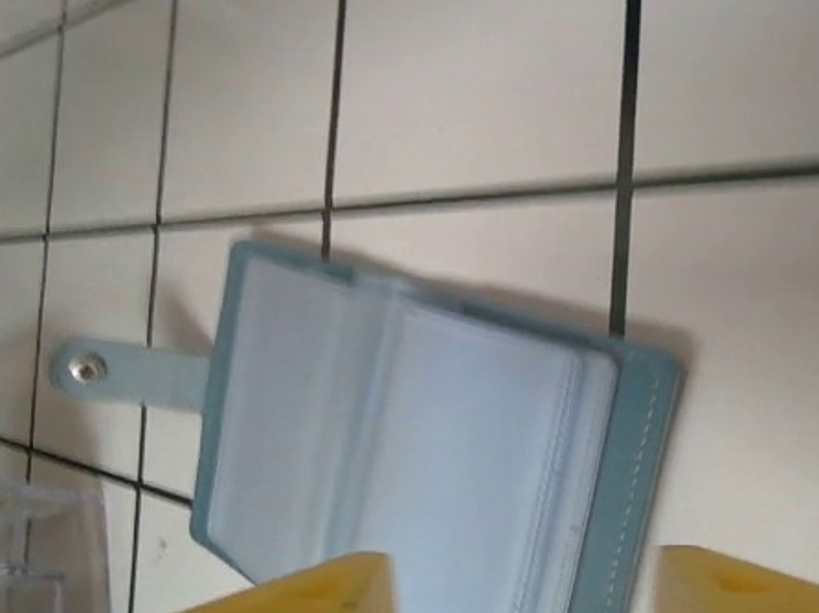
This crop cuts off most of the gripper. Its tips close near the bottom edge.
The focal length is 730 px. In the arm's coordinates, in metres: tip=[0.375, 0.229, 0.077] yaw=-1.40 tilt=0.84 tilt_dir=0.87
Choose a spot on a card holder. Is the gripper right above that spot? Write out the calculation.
Card holder: at (417, 496)
Where the gripper would land: (712, 523)
Error right in the image ≈ -0.074 m
Error up in the image ≈ 0.003 m
Image right, in the arm's axes = (cos(yaw), sin(yaw)) = (cos(-1.40), sin(-1.40)) = (0.170, -0.985)
Image up, in the arm's axes = (-sin(yaw), cos(yaw)) = (0.985, 0.170)
Move = error right × image right + error up × image up = -0.074 × (0.170, -0.985) + 0.003 × (0.985, 0.170) = (-0.010, 0.073) m
Goal = tip + move = (0.375, 0.229) + (-0.010, 0.073) = (0.365, 0.302) m
Length of the move = √((-0.010)² + 0.073²) = 0.074 m
Lined up (within 0.02 m)? 0.074 ≥ 0.02, so no
